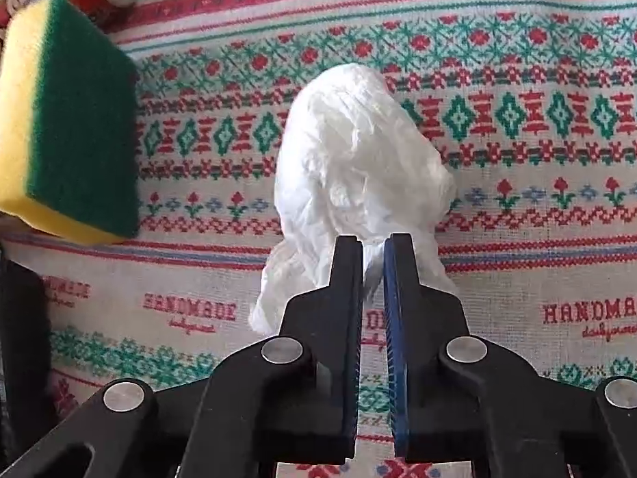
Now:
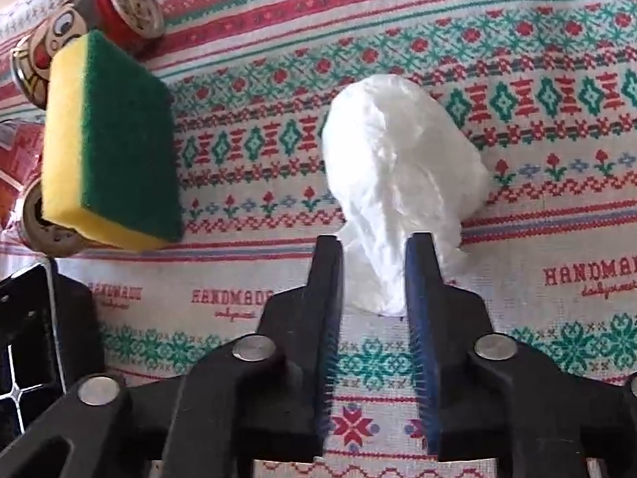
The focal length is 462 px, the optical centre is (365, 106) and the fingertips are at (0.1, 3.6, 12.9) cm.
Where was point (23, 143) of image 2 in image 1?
out of view
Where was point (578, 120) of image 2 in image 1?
[589, 143]
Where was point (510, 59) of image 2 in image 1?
[520, 68]
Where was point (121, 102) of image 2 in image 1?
[80, 76]
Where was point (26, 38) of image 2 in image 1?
out of view
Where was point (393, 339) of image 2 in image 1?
[370, 371]
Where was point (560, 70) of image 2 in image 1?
[573, 86]
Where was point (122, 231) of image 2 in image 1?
[68, 223]
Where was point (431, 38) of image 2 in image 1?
[434, 35]
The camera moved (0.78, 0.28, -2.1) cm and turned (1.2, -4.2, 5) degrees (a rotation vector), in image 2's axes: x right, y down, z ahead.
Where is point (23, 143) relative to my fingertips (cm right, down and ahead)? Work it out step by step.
Match in image 1: out of view, so can't triangulate
Estimated depth ≈ 19.9 cm
Right of the camera ≈ -18.4 cm
Down from the camera ≈ 2.0 cm
Offset = (right, down, depth) − fingertips = (-18.4, 2.0, 19.9) − (0.1, 3.6, 12.9) = (-18.5, -1.6, 7.0) cm
Would the fingertips close on that exact spot? no
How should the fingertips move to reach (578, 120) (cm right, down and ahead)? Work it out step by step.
Match in image 1: (589, 143)
Lens distortion: large, but it has little effect on this depth
With the camera's turn undone = (589, 143) rotated by (-1.2, 4.2, -5) degrees = (636, 132)
Disparity in x = 636 − 578 = 58 px
Pixels from centre = 636 − 365 = 271 px
Depth = (focal length × move right − pixels from centre × move ahead) ÷ disparity = (462 × 0.78 − 271 × (-2.1)) ÷ 58 = (360.36 − (-569.1)) ÷ 58 = 929.46 ÷ 58 = 16.0 cm
Right of the camera ≈ 8.0 cm
Down from the camera ≈ 0.5 cm
Offset = (right, down, depth) − fingertips = (8.0, 0.5, 16.0) − (0.1, 3.6, 12.9) = (7.9, -3.1, 3.1) cm
Would the fingertips close on that exact spot? no
